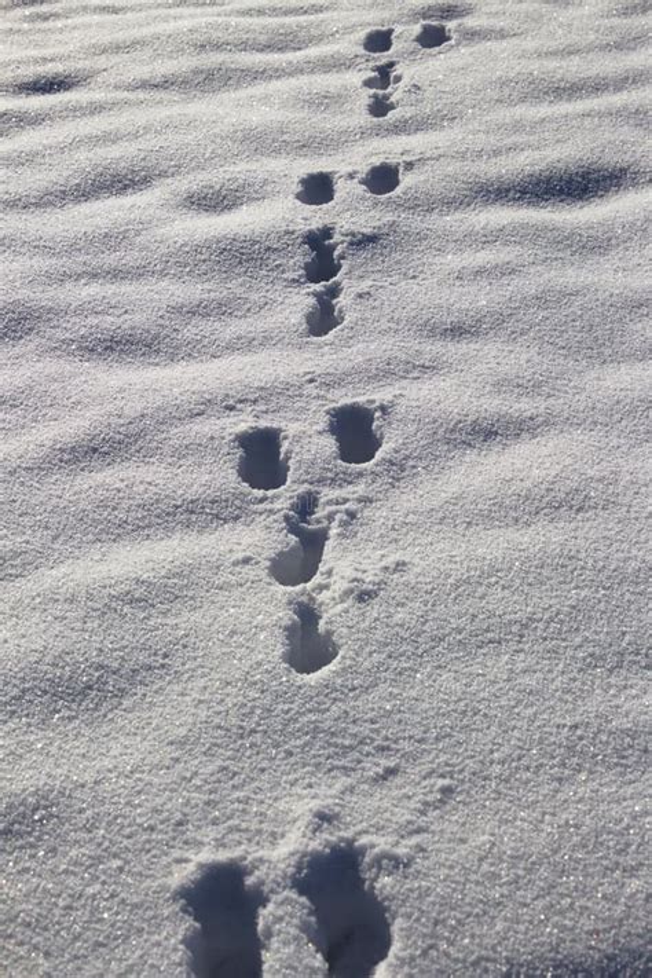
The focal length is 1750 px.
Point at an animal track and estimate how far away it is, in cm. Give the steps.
Location: (300, 550)
Opposite edges: (289, 586), (315, 497)
Span in pixels = sqrt((315 - 289)^2 + (586 - 497)^2) = 93 px
Actual span: about 9.5 cm
Depth = focal length * actual span / span in pixels = 1750 * 9.5 / 93 = 178.8 cm
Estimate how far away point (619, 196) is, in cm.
226.7
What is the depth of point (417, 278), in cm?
212.3
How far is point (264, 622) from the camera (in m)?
1.710
